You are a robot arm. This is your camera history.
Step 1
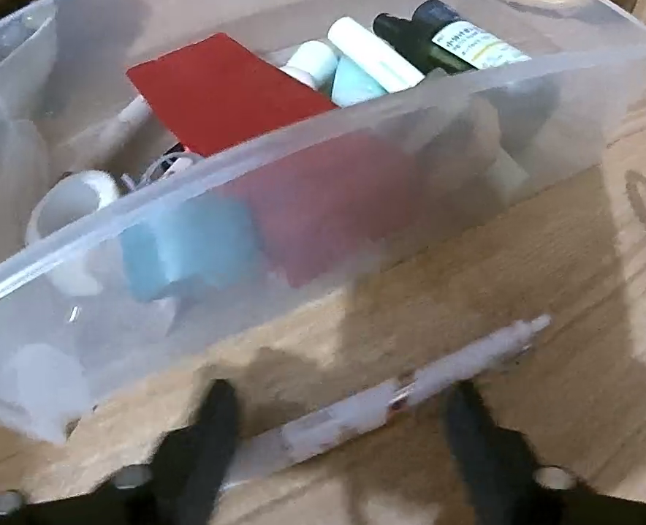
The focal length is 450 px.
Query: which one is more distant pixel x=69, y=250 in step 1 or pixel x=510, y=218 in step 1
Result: pixel x=510, y=218 in step 1
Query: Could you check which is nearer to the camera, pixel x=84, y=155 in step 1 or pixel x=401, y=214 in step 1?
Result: pixel x=401, y=214 in step 1
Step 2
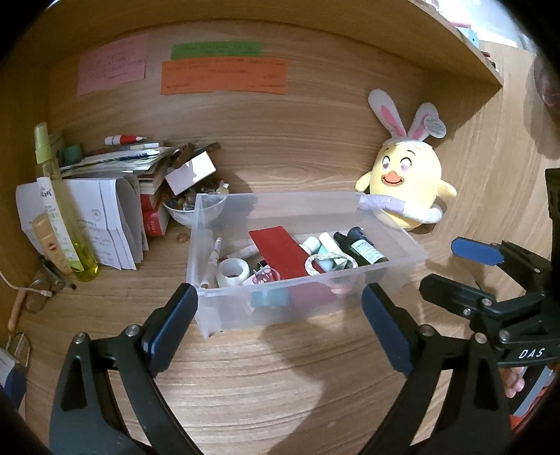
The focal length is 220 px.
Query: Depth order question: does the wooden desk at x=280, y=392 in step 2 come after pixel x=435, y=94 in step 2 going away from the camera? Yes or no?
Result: no
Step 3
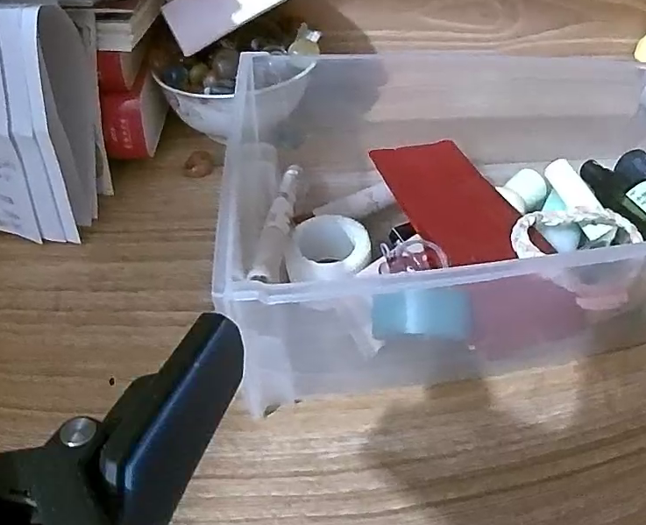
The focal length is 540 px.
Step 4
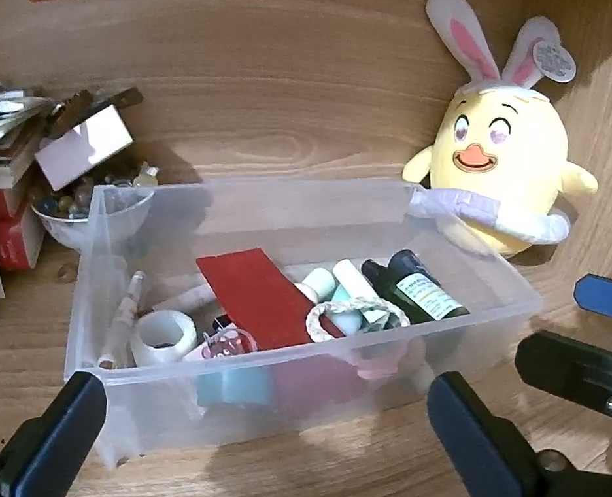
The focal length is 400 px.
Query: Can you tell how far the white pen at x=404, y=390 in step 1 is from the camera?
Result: roughly 122 millimetres
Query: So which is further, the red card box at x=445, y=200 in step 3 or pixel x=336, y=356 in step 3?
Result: the red card box at x=445, y=200 in step 3
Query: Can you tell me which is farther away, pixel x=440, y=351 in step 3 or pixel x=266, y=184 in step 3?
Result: pixel x=266, y=184 in step 3
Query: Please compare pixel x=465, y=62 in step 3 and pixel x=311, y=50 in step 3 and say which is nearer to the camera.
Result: pixel x=465, y=62 in step 3
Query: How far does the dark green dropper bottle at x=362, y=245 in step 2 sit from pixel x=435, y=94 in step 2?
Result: roughly 389 millimetres
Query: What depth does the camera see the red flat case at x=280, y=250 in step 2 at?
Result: roughly 267 millimetres
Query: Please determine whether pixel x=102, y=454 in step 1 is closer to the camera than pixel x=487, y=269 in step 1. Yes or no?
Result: yes
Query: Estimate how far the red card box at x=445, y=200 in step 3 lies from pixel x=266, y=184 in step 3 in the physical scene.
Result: roughly 92 millimetres
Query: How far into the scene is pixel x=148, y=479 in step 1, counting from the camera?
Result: roughly 73 millimetres
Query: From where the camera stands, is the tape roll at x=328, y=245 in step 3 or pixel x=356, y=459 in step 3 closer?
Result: pixel x=356, y=459 in step 3
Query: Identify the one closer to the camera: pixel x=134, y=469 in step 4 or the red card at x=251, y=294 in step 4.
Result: pixel x=134, y=469 in step 4
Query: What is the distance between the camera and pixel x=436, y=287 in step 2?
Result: roughly 102 millimetres
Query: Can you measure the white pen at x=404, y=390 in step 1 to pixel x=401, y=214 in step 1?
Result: roughly 50 millimetres
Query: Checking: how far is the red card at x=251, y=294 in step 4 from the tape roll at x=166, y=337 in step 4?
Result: roughly 61 millimetres
